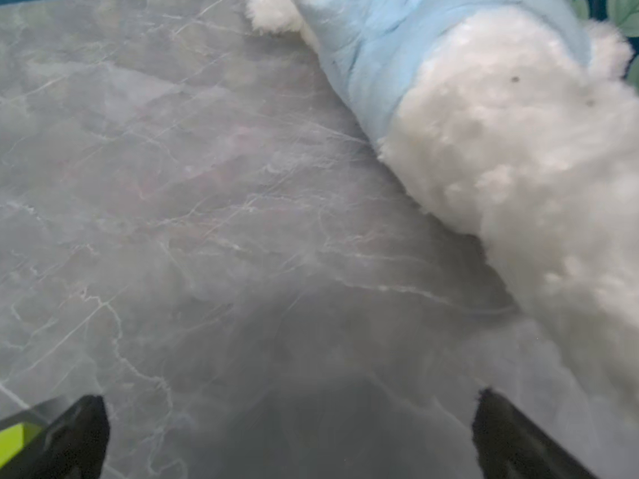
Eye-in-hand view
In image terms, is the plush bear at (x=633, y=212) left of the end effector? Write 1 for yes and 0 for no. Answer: 0
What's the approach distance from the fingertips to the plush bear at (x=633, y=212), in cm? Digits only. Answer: 2.1
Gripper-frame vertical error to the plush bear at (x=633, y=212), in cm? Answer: 4.3 up
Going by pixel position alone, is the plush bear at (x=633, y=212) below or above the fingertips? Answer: above
